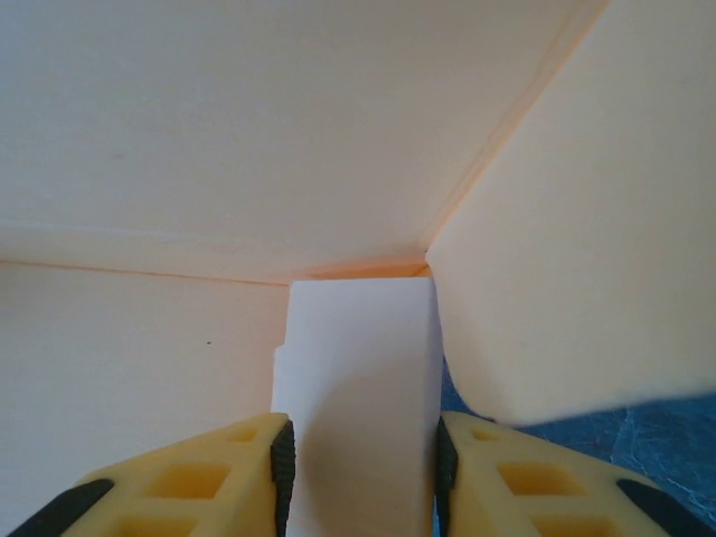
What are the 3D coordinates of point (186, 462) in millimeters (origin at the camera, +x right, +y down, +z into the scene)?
(-28, 31, 68)

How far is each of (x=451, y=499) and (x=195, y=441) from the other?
45 mm

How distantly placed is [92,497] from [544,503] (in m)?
0.060

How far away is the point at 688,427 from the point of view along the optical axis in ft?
0.431

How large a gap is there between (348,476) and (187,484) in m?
0.062

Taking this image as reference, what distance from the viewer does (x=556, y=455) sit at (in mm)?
69

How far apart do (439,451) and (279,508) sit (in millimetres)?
30

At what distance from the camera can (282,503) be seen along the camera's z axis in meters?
0.076

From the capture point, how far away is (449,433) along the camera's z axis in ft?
0.255

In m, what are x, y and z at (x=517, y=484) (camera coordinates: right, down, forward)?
(0.025, 0.036, 0.071)

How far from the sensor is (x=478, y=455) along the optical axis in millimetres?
69

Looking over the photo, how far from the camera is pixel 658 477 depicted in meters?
0.132

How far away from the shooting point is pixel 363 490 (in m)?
0.119

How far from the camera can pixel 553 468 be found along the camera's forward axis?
6.7cm

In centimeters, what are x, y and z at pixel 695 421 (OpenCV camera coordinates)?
(10.1, 4.7, 13.1)

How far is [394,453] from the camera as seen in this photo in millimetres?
117
